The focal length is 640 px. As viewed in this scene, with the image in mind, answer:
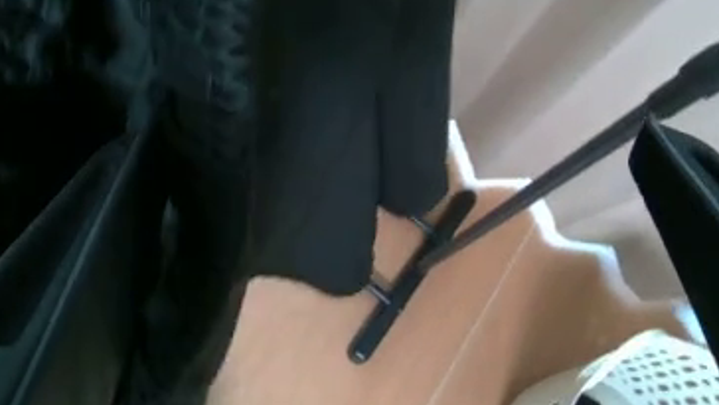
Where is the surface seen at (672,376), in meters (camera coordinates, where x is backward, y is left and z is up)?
(-0.894, -0.438, -0.243)

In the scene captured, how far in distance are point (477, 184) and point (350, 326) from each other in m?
0.376

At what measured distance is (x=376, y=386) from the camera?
1070 mm

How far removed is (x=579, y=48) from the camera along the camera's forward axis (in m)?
0.889

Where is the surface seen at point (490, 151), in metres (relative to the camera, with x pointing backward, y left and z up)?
(-1.178, -0.245, 0.096)

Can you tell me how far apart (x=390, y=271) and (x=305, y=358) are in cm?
21.8

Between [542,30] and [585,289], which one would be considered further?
[585,289]

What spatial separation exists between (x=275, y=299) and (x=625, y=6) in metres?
0.698

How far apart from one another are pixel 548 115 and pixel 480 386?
474mm

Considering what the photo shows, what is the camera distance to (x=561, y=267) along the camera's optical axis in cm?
121.6

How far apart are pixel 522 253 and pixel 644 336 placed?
36.2 centimetres

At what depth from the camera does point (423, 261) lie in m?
1.059

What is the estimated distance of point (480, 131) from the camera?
3.949 feet

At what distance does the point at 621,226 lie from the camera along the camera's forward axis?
1195 mm

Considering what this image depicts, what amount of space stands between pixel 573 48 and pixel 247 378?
2.346 ft

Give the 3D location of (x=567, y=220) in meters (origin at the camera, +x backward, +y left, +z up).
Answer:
(-1.259, -0.413, -0.035)

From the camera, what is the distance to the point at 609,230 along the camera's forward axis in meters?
1.224

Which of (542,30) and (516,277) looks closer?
(542,30)

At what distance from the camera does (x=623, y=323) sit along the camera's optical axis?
120.7 cm

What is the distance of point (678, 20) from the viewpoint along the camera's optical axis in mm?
749

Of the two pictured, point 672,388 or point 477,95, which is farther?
point 477,95
